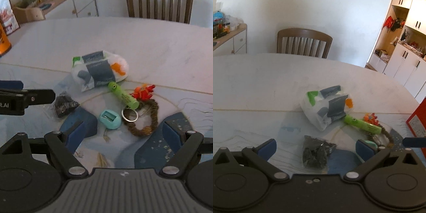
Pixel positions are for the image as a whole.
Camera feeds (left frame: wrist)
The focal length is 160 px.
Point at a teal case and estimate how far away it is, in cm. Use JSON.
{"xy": [110, 119], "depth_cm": 26.3}
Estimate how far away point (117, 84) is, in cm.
31.2
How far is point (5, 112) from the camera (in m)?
0.124
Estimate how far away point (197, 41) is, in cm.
41.7
